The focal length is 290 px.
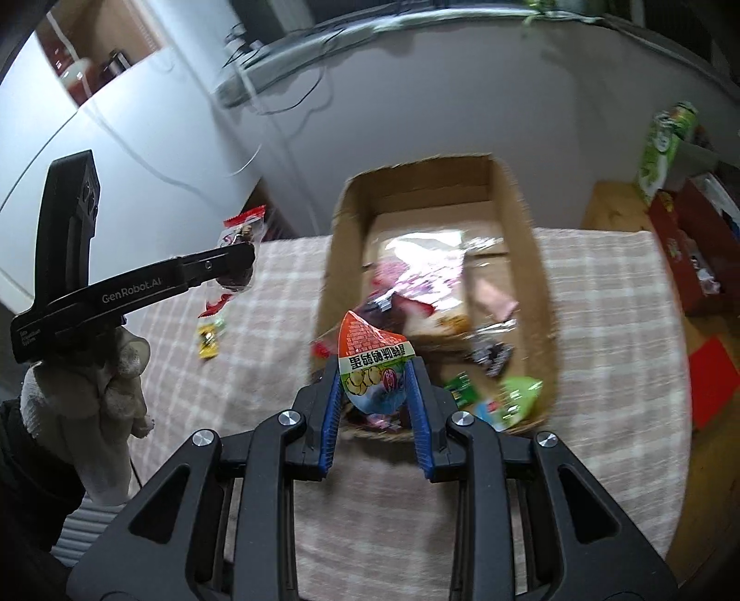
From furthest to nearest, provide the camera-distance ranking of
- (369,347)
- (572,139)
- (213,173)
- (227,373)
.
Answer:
(213,173)
(572,139)
(227,373)
(369,347)

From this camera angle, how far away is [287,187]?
0.81 m

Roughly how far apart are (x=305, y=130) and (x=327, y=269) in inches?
22.02

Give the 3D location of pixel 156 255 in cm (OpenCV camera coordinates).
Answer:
(-45.1, -7.7, 46.8)

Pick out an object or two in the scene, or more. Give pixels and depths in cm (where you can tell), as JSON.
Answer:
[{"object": "small yellow candy", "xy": [208, 340], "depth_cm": 32.4}, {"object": "cardboard box", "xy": [541, 278], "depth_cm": 18.3}, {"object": "egg-shaped snack pack", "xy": [373, 365], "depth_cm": 12.1}, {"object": "green carton", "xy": [662, 148]}]

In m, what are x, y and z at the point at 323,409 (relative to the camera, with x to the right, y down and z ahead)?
(-0.015, 0.037, 0.084)

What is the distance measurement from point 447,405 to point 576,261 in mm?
245

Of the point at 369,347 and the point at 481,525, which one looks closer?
the point at 481,525

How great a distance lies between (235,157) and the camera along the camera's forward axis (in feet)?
2.19

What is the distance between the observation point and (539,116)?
0.46 m

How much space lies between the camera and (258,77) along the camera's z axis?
48.4 centimetres

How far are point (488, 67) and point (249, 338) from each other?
63.9 cm

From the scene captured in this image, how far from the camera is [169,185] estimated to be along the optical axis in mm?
480

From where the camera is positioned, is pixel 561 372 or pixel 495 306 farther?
pixel 495 306

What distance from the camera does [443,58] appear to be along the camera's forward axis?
411 millimetres

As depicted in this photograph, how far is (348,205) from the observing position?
0.30 meters

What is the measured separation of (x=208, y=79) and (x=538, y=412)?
90.6 centimetres

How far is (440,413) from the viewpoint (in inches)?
3.29
